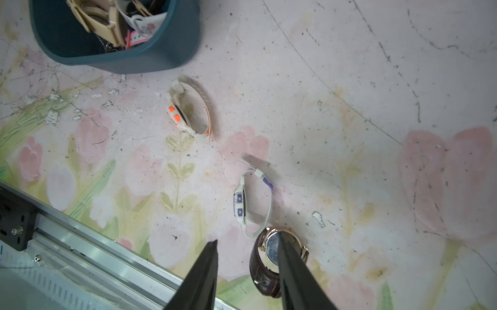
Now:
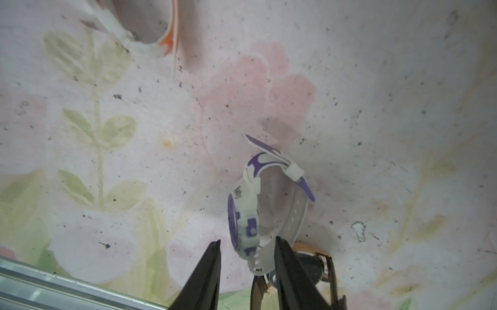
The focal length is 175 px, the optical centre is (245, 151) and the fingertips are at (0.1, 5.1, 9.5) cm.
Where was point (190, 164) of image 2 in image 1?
[217, 183]
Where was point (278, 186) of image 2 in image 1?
[262, 191]
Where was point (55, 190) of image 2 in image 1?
[157, 203]
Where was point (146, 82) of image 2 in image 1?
[199, 147]
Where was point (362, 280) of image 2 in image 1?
[337, 263]
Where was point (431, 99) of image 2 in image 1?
[327, 136]
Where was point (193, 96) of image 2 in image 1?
[217, 151]
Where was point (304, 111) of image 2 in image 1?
[266, 150]
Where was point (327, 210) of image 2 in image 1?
[293, 204]
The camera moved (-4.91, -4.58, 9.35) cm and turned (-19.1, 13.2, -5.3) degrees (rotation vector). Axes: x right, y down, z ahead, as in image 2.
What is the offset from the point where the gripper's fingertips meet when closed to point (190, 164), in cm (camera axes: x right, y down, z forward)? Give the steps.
In image 1: (217, 183)
Lens distortion: small, but non-square pixels can throw off triangulation
Depth by eye ≈ 10.2 cm
Right of the camera = (x − centre x) × depth ÷ focal length = (190 − 245) × 10.2 ÷ 175 = -3.2 cm
Down from the camera = (y − centre y) × depth ÷ focal length = (164 − 151) × 10.2 ÷ 175 = 0.8 cm
Offset = (right, down, depth) − fingertips = (-3.2, 0.8, 10.2) − (0.1, 5.1, 9.5) = (-3.3, -4.3, 0.7) cm
Between the fingers? no
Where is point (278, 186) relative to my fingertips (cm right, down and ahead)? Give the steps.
In image 1: (262, 191)
Lens distortion: small
Without the rotation = (262, 191) rotated by (19.1, -13.2, 5.3) degrees = (220, 131)
Disparity in x = 220 − 278 = -58 px
Pixels from centre = 220 − 245 = -25 px
Depth = (focal length × move right − pixels from centre × move ahead) ÷ disparity = (175 × (-4.91) − (-25) × 9.35) ÷ (-58) = (-859.25 − (-233.75)) ÷ (-58) = -625.5 ÷ (-58) = 10.8 cm
Right of the camera ≈ 2.0 cm
Down from the camera ≈ 2.0 cm
Offset = (right, down, depth) − fingertips = (2.0, 2.0, 10.8) − (0.1, 5.1, 9.5) = (1.9, -3.1, 1.3) cm
Between the fingers? no
